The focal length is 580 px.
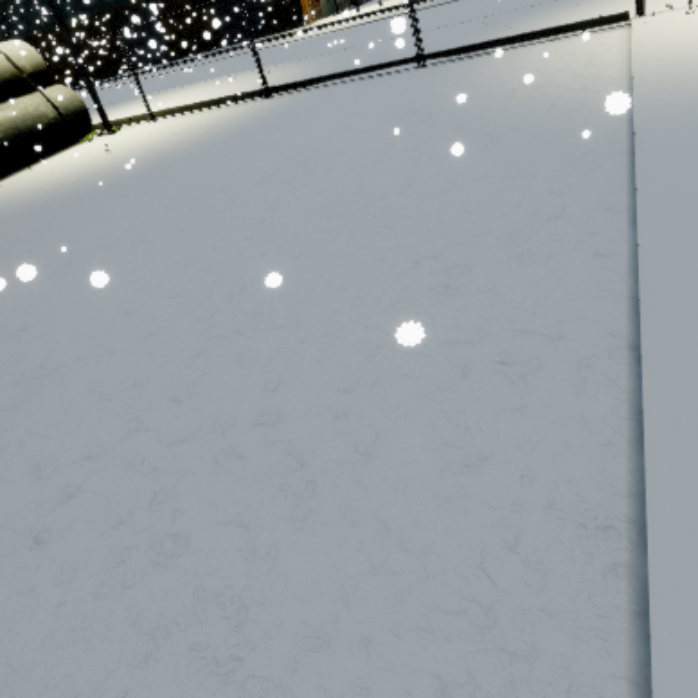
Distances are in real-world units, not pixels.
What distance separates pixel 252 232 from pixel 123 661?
558 cm

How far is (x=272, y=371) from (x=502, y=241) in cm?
267

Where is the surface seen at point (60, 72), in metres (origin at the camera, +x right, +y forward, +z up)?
(-26.62, 49.36, 25.49)

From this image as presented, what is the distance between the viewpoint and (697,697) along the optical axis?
91.3 inches

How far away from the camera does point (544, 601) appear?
113 inches

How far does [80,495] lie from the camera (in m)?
4.28

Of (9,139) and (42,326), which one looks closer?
(42,326)

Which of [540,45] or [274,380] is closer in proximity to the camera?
[274,380]

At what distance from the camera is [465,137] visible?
8821mm

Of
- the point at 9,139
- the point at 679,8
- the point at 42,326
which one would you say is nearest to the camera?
the point at 42,326

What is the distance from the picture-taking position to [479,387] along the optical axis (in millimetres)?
4138

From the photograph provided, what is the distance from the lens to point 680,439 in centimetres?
319

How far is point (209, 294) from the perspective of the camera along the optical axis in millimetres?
6488

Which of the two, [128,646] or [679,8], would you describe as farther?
[679,8]

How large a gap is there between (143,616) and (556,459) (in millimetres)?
2480

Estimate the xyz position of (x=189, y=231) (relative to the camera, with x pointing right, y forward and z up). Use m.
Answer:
(-2.42, 8.50, 1.82)

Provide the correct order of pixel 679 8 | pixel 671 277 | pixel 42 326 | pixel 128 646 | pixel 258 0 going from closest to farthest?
pixel 128 646, pixel 671 277, pixel 42 326, pixel 679 8, pixel 258 0

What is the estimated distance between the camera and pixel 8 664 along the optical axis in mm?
3326

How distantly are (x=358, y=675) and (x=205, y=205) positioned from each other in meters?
7.95

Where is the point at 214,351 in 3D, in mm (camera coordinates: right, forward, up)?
(-1263, 5428, 5)

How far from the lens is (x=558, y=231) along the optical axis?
5628mm

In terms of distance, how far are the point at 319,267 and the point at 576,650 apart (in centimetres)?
446

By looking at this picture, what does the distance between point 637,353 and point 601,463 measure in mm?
1035
